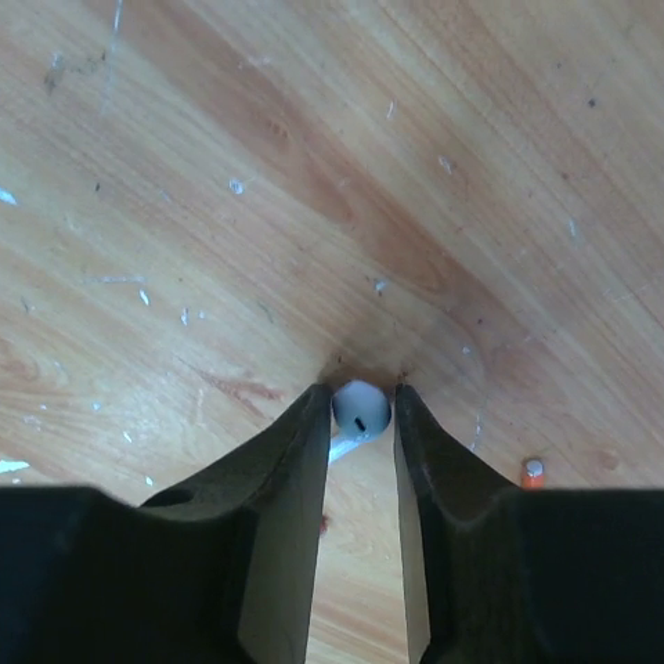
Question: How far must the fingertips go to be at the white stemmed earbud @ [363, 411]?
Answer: about 0.4 centimetres

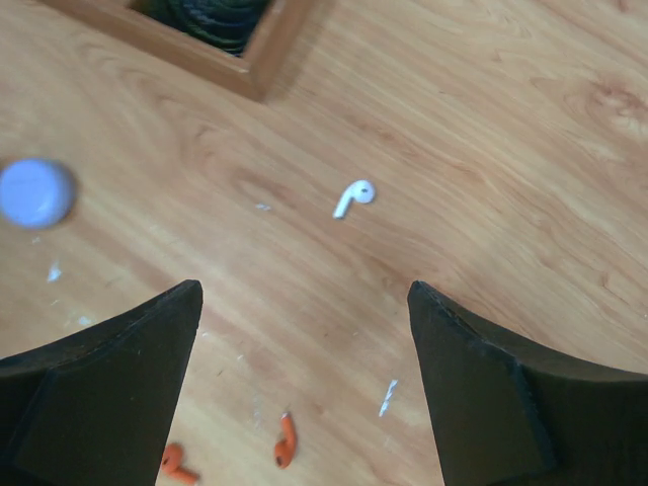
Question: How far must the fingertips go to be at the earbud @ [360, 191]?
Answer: about 13.6 centimetres

